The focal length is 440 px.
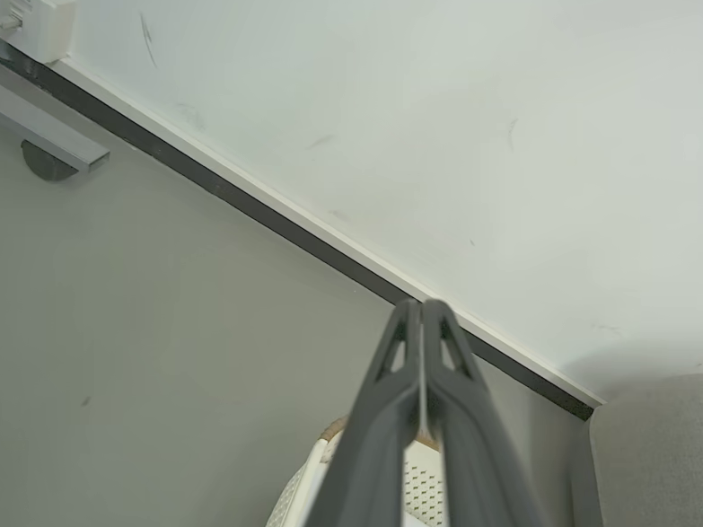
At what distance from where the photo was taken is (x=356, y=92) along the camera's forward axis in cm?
60.1

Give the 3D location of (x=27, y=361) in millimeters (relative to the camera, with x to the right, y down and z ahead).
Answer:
(-333, 102, 487)

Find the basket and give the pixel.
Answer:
(289,523)

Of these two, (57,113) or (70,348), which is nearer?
(70,348)

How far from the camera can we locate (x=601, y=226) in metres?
0.610

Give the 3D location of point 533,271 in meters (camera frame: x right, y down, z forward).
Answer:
(0.299, 0.013, 0.688)

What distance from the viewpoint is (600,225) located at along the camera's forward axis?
0.609m

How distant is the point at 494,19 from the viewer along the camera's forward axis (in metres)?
0.503

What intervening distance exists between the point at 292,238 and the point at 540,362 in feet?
1.692

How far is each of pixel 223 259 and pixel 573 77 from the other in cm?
54.3

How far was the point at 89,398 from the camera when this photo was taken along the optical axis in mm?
491

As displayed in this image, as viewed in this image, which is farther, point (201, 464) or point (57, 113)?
point (57, 113)

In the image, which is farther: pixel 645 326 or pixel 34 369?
pixel 645 326

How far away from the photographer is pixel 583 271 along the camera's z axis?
663 millimetres

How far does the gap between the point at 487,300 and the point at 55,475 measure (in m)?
0.620

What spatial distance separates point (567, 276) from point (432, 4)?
44.4 cm

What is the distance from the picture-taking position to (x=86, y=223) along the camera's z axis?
62.1 centimetres

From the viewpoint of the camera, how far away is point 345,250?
0.753m
